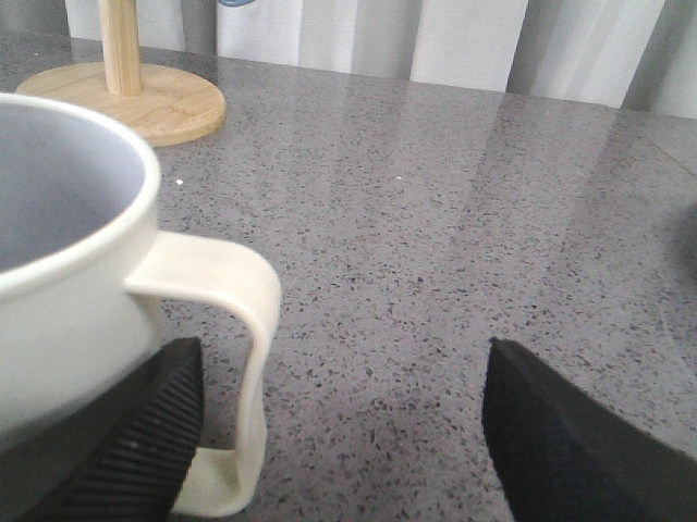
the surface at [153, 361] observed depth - 10.4 centimetres
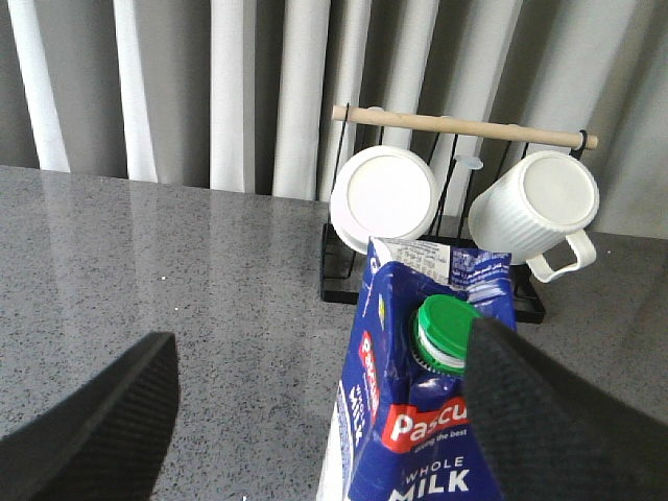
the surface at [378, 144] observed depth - 64.1 centimetres
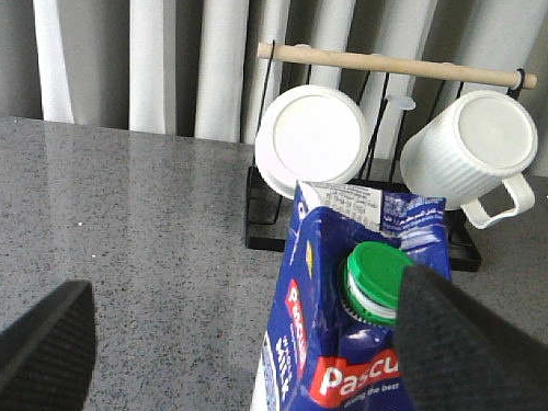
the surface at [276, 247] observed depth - 50.5 centimetres
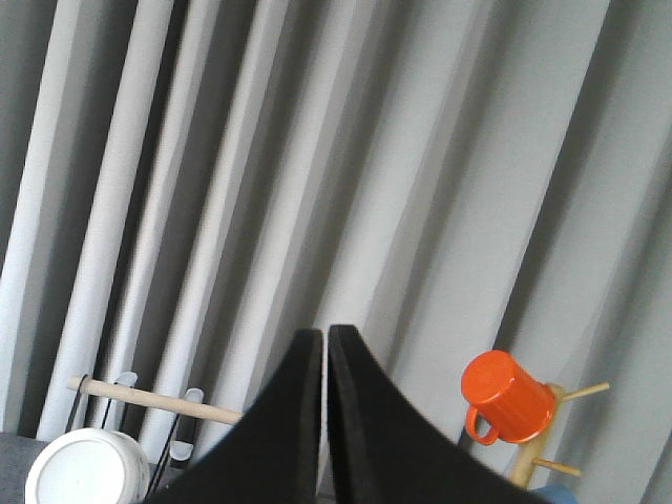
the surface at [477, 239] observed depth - 64.8 centimetres
